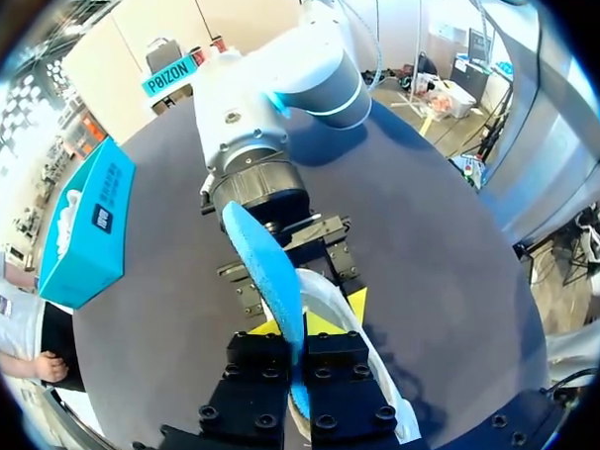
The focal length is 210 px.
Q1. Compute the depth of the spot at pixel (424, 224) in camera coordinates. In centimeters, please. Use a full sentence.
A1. Seen from the camera, the spot at pixel (424, 224) lies at a depth of 25 cm.

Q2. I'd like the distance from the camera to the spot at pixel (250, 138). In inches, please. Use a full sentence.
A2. Relative to the camera, the spot at pixel (250, 138) sits at a depth of 7 in.

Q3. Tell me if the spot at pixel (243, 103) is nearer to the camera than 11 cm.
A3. Nope

